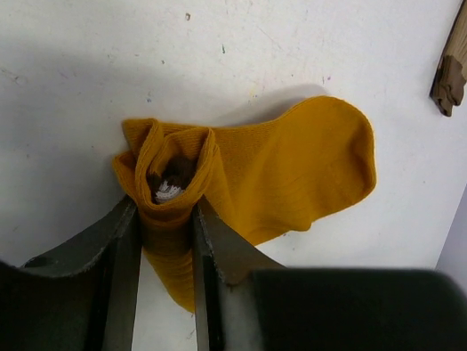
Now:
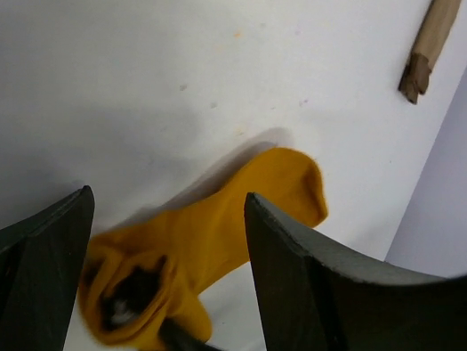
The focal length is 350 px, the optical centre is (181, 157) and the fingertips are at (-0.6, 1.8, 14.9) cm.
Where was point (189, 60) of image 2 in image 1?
out of view
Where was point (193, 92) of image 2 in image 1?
[201, 25]
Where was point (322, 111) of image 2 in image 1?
[347, 96]
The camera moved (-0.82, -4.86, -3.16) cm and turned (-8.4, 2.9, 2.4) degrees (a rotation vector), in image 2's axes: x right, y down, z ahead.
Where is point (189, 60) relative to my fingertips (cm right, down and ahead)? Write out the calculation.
Match in image 1: out of view, so can't triangulate
Estimated depth: about 16.9 cm
Right of the camera = (x - centre x) * depth / focal length = (189 - 181) * 16.9 / 350 = 0.4 cm
Down from the camera = (y - centre y) * depth / focal length = (60 - 157) * 16.9 / 350 = -4.7 cm
From the fingertips = (right, down, depth) - fingertips = (0.4, -4.7, 16.9) - (-0.6, 1.8, 14.9) = (1.0, -6.5, 2.0) cm
Between the fingers? no
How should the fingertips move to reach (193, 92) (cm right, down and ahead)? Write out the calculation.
Match in image 1: (201, 25)
Lens distortion: small
Corrected for the turn = (201, 25) rotated by (8.4, -2.9, -2.4) degrees = (177, -38)
Shift in y = -38 - 92 = -130 px
Pixels from centre = -38 - 157 = -195 px
Depth = (focal length * move down - pixels from centre * move ahead) / shift = (350 * (-4.86) - (-195) * (-3.16)) / (-130) = (-1701 - 616.2) / (-130) = -2317.2 / (-130) = 17.8 cm
Right of the camera = (x - centre x) * depth / focal length = (193 - 181) * 17.8 / 350 = 0.6 cm
Down from the camera = (y - centre y) * depth / focal length = (92 - 157) * 17.8 / 350 = -3.3 cm
From the fingertips = (right, down, depth) - fingertips = (0.6, -3.3, 17.8) - (-0.6, 1.8, 14.9) = (1.2, -5.1, 2.9) cm
Between the fingers? no
